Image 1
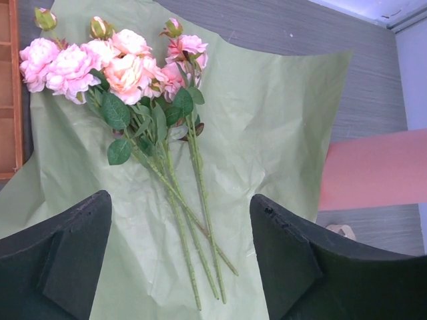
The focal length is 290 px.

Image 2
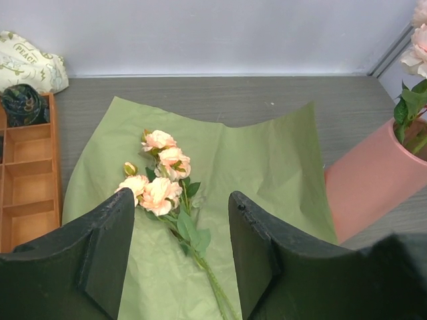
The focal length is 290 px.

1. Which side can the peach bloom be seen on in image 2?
right
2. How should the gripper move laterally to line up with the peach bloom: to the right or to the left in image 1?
left
